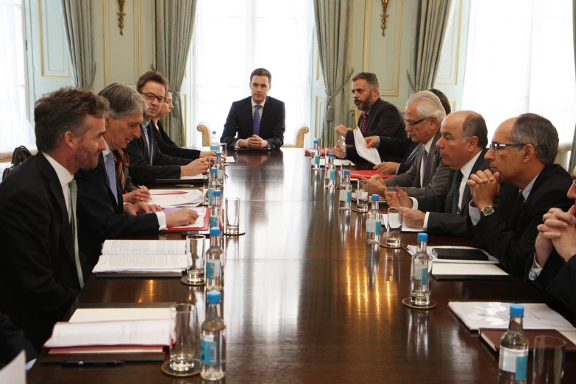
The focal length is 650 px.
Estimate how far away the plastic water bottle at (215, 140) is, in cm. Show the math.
Edge pixels: (215, 131), (214, 150)
Physical span parallel to the image plane ≈ 19.1 cm
Span in pixels = √((215 - 214)² + (150 - 131)²) = 19 px
Depth = focal length · physical span / span in pixels = 650 · 19.1 / 19 = 653.4 cm
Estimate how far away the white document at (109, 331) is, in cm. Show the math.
Edge pixels: (51, 334), (174, 331)
Physical span parallel to the image plane ≈ 31.2 cm
Span in pixels = √((174 - 51)² + (334 - 331)²) = 123 px
Depth = focal length · physical span / span in pixels = 650 · 31.2 / 123 = 164.9 cm
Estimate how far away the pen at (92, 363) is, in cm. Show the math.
Edge pixels: (60, 363), (124, 363)
Physical span parallel to the image plane ≈ 15.0 cm
Span in pixels = 124 - 60 = 64 px
Depth = focal length · physical span / span in pixels = 650 · 15.0 / 64 = 152.3 cm
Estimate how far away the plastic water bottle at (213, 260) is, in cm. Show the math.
Edge pixels: (216, 227), (213, 290)
Physical span parallel to the image plane ≈ 20.3 cm
Span in pixels = √((216 - 213)² + (290 - 227)²) = 63 px
Depth = focal length · physical span / span in pixels = 650 · 20.3 / 63 = 209.4 cm
